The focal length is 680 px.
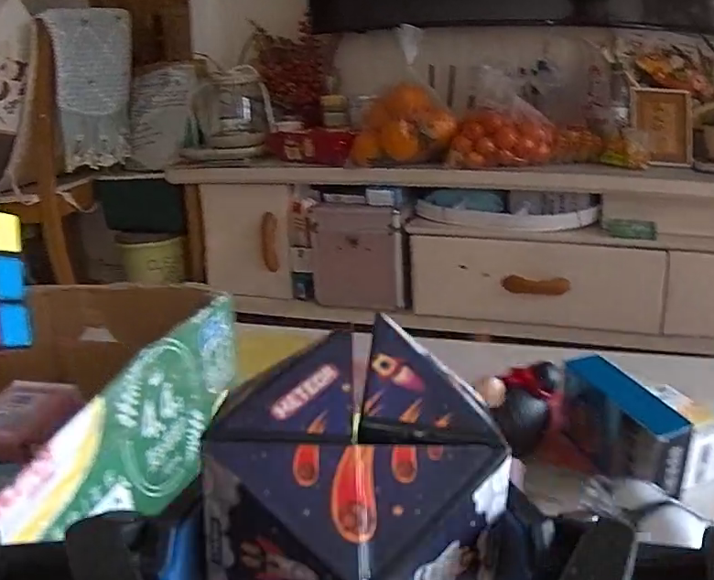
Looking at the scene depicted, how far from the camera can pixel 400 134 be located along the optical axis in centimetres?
127.7

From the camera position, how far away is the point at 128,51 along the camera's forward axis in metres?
1.635

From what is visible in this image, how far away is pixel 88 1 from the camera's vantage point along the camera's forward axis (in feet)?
5.703

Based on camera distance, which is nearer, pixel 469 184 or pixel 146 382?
pixel 146 382

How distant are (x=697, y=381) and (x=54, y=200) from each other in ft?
4.793

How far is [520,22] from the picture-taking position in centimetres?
134.6

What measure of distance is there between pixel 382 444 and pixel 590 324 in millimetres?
1241

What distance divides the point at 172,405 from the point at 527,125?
3.557 feet

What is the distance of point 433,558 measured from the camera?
97 millimetres

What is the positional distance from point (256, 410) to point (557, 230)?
122.6 centimetres

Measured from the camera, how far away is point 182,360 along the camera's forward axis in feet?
1.036

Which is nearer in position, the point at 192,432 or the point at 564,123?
the point at 192,432

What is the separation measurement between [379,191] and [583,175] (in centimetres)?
40.0

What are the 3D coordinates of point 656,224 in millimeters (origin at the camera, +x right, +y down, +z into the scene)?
(568, -129, 1203)

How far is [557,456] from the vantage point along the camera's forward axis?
0.371 meters

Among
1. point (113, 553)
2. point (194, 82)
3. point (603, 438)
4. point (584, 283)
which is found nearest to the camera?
point (113, 553)

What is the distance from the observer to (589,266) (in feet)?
4.030

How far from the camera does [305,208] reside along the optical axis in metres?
1.399

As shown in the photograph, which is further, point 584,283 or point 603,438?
point 584,283

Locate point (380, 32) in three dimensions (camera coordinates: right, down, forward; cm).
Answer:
(5.3, -59.2, 148.7)

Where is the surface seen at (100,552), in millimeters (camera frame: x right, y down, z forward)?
(-33, 33, 78)

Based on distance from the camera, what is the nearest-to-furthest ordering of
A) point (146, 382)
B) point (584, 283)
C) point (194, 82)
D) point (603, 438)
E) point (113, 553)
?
point (113, 553), point (146, 382), point (603, 438), point (584, 283), point (194, 82)

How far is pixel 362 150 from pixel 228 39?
1.964 ft
